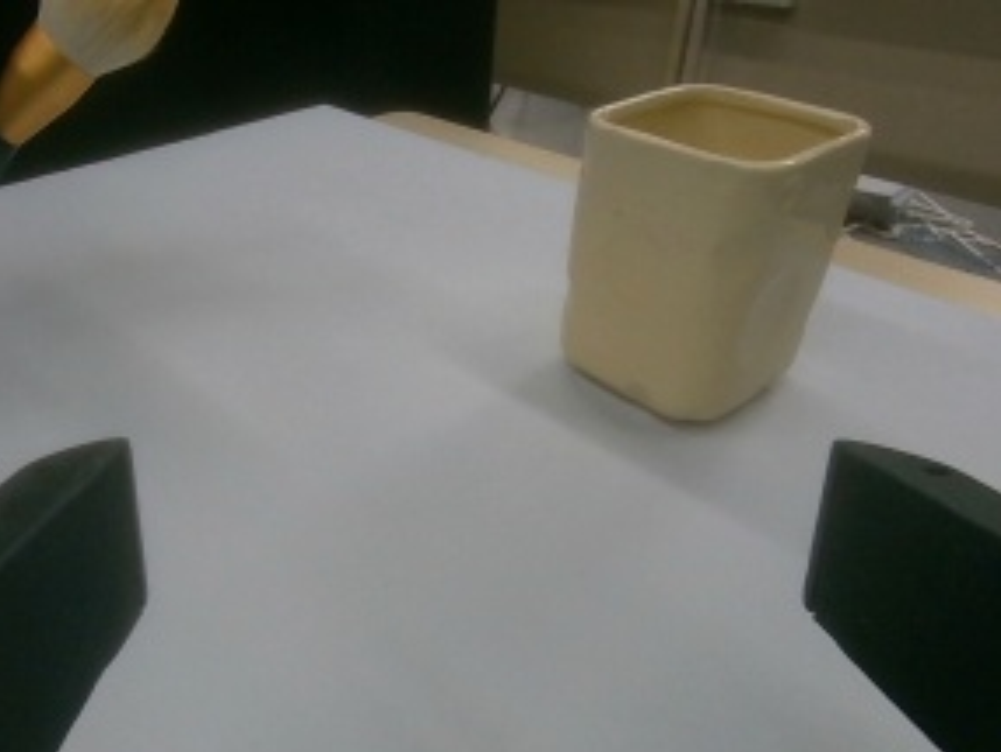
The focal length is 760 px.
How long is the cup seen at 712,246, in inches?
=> 5.3 inches, roughly.
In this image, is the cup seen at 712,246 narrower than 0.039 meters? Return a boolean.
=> False
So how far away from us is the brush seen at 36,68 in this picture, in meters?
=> The depth is 0.296 meters.
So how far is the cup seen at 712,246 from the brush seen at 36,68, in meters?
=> It comes to 0.263 meters.
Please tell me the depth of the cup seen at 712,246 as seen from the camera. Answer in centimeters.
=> The cup seen at 712,246 sits about 25.7 centimeters away.
